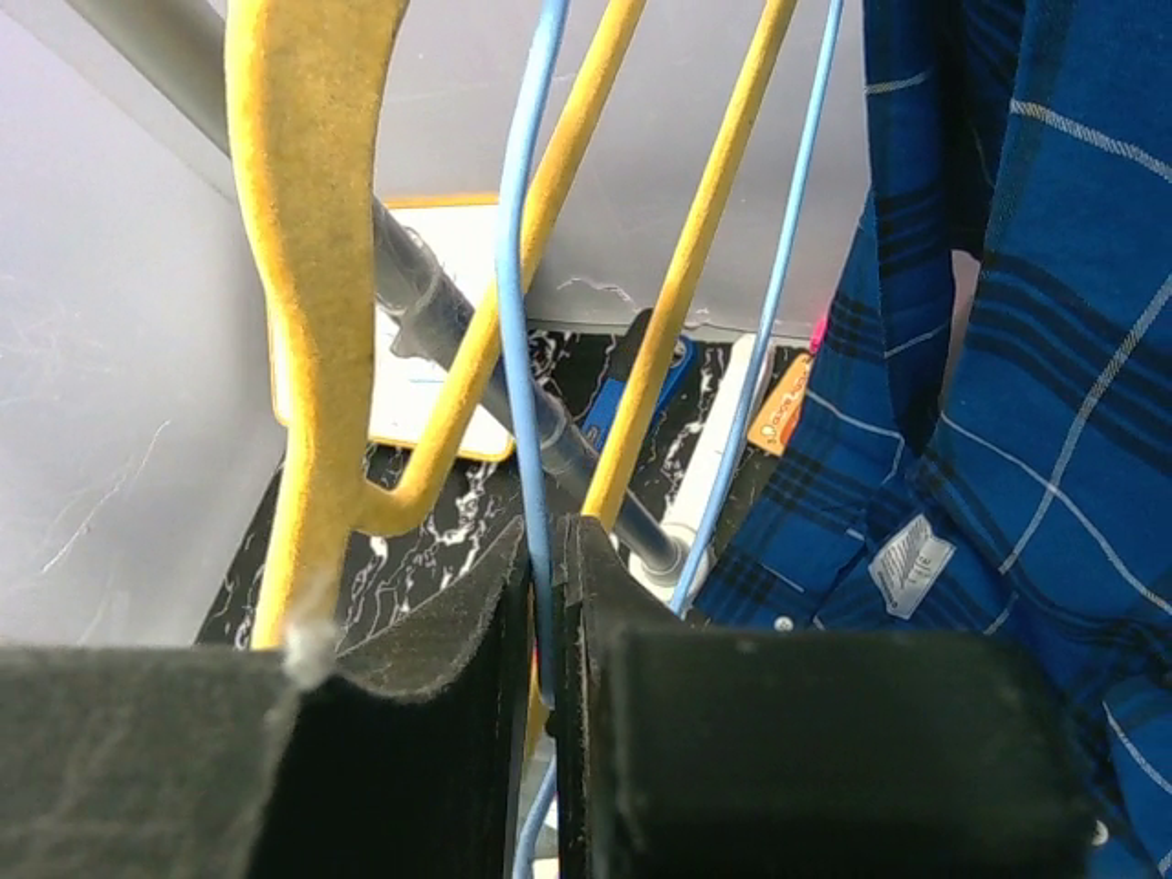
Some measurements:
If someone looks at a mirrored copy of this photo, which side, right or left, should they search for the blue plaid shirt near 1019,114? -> left
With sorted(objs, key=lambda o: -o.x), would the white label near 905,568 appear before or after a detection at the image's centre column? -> before
